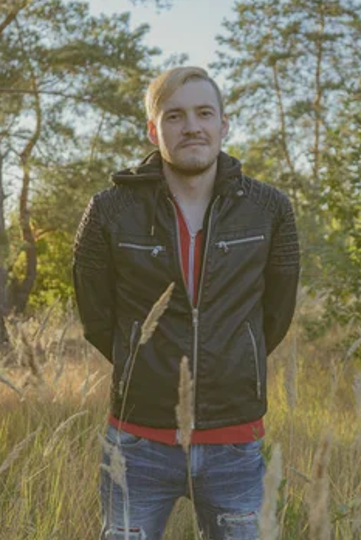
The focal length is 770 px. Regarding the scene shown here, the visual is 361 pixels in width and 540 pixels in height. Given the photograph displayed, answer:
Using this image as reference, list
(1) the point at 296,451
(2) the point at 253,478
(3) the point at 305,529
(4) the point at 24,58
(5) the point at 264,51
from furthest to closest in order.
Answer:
1. (5) the point at 264,51
2. (4) the point at 24,58
3. (1) the point at 296,451
4. (3) the point at 305,529
5. (2) the point at 253,478

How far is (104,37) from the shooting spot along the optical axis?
14.4m

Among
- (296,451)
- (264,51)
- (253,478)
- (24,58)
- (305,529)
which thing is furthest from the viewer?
(264,51)

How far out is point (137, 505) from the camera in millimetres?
2109

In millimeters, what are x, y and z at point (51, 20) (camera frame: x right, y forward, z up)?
(-2513, 15381, 4865)

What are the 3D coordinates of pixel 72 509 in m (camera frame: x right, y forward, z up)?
(-0.39, 2.75, -0.87)

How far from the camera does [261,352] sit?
2.28 metres

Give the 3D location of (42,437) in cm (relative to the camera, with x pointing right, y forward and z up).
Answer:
(-69, 384, -84)

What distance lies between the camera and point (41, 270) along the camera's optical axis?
89.2 feet

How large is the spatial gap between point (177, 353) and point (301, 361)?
451 cm

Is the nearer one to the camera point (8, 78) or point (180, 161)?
point (180, 161)

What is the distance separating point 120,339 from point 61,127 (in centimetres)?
1557

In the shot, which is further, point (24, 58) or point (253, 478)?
point (24, 58)

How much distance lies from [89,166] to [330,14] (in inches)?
342

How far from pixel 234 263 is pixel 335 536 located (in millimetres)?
887

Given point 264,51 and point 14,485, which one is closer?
point 14,485

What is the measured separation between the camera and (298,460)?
340cm

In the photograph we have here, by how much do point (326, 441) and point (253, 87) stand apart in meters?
20.8

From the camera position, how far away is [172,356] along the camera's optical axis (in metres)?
2.19

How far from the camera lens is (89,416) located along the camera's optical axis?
14.3 feet

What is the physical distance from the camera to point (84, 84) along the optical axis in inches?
575

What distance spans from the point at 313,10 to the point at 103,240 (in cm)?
1993

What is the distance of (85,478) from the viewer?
3.06 meters
